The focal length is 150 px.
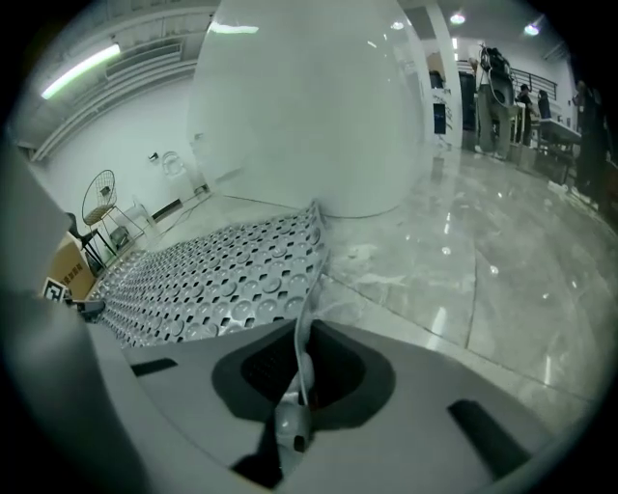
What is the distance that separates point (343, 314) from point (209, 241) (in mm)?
219

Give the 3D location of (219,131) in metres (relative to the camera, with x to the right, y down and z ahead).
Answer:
(-0.305, -0.393, 0.362)

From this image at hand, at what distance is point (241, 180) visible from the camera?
0.454 metres

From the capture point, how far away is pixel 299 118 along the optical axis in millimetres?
170

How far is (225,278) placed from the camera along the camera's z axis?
0.139m

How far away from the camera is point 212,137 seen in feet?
1.407

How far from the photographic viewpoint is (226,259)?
15.7 centimetres

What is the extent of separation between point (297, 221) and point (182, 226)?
0.658 metres

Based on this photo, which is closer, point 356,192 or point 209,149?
point 356,192

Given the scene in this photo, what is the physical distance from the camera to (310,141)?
18.6 centimetres

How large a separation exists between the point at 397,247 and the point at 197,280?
0.242 metres

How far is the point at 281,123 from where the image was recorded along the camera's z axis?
0.643 feet

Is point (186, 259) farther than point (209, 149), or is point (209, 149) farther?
point (209, 149)

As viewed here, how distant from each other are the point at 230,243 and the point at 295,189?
0.544 feet

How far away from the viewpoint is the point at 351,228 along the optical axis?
0.698 feet

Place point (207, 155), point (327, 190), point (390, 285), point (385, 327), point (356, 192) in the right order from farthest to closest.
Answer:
point (207, 155) > point (327, 190) > point (356, 192) > point (390, 285) > point (385, 327)

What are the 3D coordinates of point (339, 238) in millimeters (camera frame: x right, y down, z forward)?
(40, -14, 197)

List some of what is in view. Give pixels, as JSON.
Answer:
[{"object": "big white tub", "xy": [309, 107]}]
